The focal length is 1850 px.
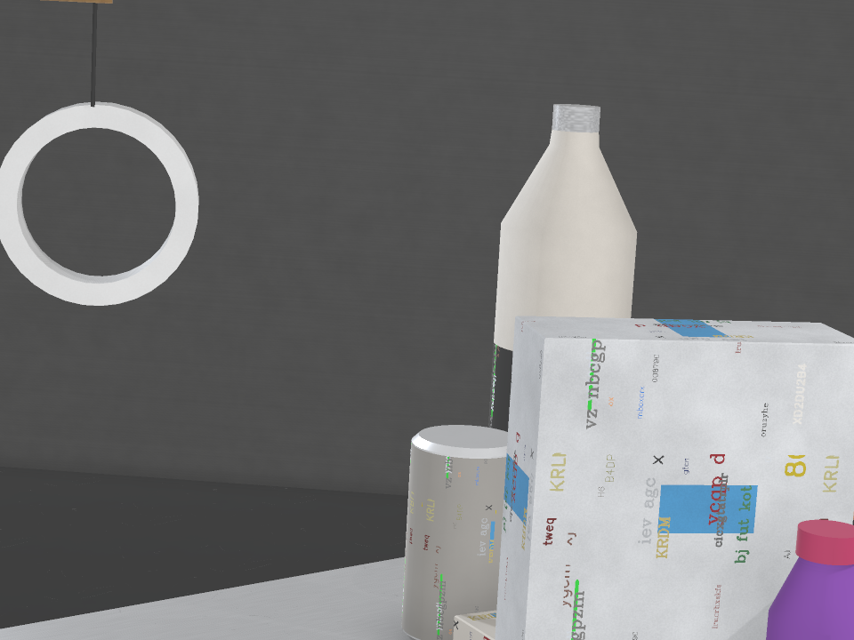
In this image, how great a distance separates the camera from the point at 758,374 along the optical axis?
893mm

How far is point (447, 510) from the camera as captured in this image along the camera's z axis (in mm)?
1059

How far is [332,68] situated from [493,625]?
10.058ft

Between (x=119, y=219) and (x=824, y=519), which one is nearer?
(x=824, y=519)

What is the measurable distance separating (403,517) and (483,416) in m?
0.307

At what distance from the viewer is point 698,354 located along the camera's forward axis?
2.906 ft

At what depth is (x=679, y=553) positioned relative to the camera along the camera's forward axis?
0.902 meters

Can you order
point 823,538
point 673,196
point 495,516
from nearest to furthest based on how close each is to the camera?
1. point 823,538
2. point 495,516
3. point 673,196

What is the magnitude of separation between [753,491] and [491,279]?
10.386 ft

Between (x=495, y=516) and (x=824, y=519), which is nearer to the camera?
(x=824, y=519)

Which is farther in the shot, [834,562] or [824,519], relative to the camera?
[824,519]

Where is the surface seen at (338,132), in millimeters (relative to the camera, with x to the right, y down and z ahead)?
(-193, -408, 4035)

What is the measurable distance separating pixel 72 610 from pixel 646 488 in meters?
2.536

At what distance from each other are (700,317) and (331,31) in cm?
101.5

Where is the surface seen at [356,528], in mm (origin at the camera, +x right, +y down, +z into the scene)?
(-148, 437, 3881)

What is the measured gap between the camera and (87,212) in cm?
410.4

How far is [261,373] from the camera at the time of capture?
4.137 meters

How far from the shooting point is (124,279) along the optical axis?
2.965 ft

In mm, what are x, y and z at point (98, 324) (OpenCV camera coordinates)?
(-736, 11, 4146)

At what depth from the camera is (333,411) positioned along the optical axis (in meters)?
4.139

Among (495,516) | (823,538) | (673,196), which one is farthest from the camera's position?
(673,196)

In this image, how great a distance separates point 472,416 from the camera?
13.512 ft

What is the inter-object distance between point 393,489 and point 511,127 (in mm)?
852
